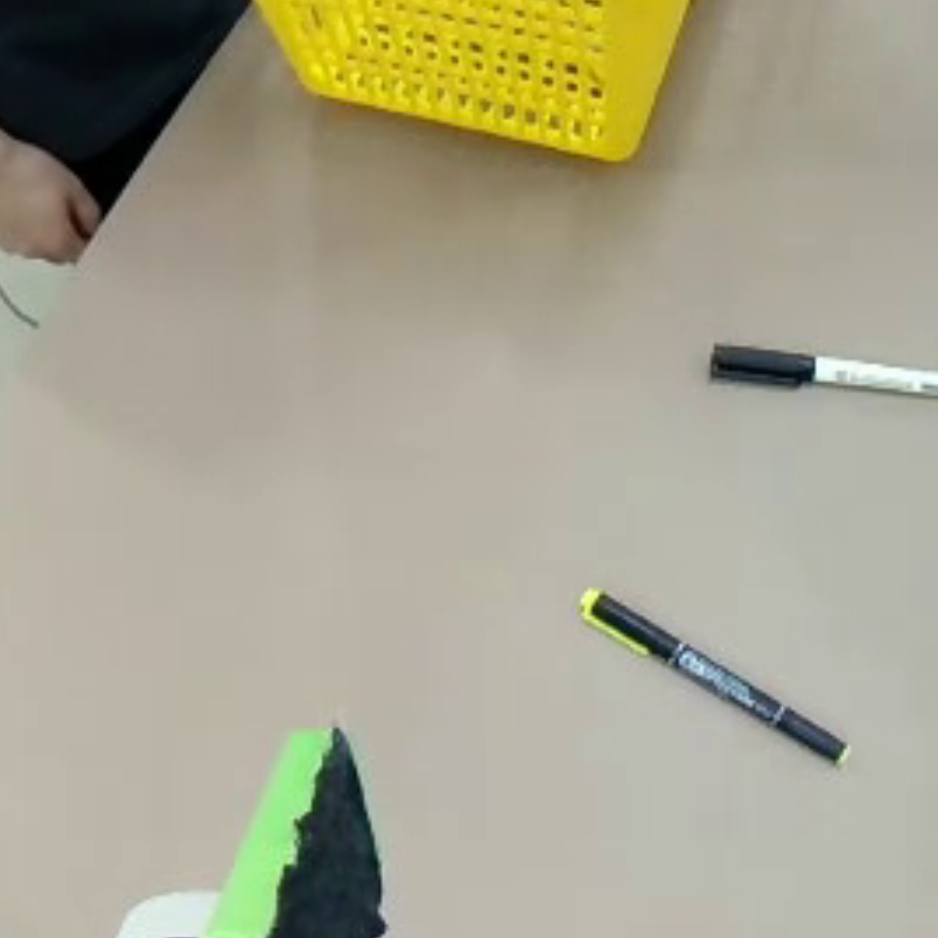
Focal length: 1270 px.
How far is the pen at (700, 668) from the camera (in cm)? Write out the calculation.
Physical size ≈ 13.3 cm
Endpoints: (581, 599), (844, 752)
Apparent size = sqrt((844 - 581)^2 + (752 - 599)^2) = 304 px
Distance = focal length * physical size / apparent size = 1270 * 13.3 / 304 = 55.6 cm
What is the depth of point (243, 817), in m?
0.503
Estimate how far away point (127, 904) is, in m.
0.481
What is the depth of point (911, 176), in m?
0.672
